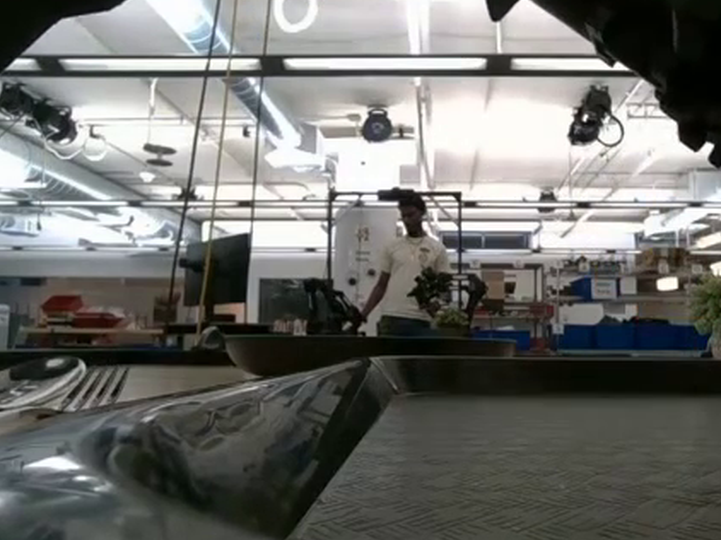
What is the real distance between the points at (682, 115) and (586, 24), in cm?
8.7
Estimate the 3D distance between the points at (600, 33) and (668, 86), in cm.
4.3
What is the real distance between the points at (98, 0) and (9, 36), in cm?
6.0
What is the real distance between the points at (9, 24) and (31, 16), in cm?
1.4
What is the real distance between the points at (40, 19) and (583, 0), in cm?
35.0
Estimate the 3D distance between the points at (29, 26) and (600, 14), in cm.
36.4
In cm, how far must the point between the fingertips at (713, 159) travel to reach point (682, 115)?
22.2
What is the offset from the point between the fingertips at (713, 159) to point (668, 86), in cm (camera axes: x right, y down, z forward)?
-14.6, 1.7, -24.6
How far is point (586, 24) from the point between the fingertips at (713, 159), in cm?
29.5
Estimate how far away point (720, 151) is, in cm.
51.3
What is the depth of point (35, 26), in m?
0.371
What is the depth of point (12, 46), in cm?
37.3
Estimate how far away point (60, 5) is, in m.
0.369
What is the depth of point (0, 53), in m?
0.371
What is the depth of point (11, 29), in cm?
36.3
